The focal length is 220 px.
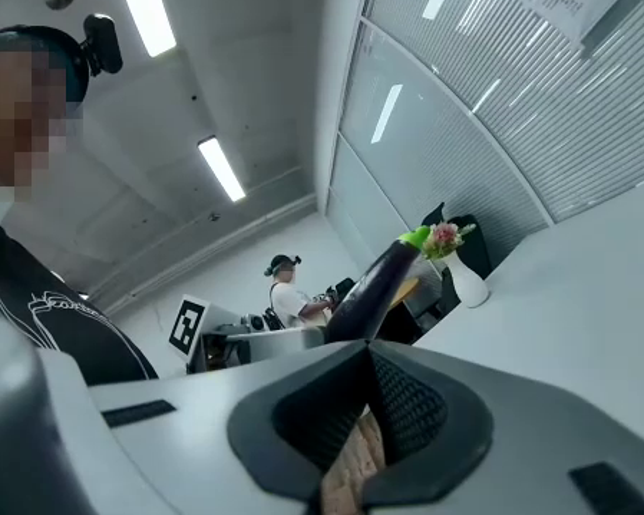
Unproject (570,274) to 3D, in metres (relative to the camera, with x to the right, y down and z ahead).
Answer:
(0.613, 0.063, 0.325)

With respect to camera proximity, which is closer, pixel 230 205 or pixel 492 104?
pixel 492 104

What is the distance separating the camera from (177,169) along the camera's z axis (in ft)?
10.326

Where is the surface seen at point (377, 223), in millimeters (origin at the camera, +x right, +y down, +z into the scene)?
(623, -388, 2359)

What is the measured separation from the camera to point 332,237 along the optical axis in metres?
4.298

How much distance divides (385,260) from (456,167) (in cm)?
119.6

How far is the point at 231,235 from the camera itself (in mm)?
3923

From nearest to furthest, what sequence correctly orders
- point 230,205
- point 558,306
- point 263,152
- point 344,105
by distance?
point 558,306, point 344,105, point 263,152, point 230,205

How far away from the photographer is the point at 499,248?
39.00 inches

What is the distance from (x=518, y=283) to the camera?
51.4cm

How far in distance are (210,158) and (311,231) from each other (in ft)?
8.047

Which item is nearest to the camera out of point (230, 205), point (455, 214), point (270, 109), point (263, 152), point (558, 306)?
point (558, 306)

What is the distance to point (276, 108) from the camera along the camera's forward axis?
9.413 feet

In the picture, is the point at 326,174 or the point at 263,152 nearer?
the point at 326,174

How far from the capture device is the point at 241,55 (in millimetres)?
1958

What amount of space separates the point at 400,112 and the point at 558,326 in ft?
4.772

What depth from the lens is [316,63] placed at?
5.646 ft

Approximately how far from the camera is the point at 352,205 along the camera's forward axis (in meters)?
2.808

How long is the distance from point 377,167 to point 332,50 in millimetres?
1116

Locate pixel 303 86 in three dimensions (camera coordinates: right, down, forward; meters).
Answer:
(-0.330, -2.087, 2.269)

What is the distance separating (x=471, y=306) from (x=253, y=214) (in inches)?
178.68

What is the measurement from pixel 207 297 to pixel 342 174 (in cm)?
345.0

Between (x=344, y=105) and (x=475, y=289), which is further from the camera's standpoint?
(x=344, y=105)
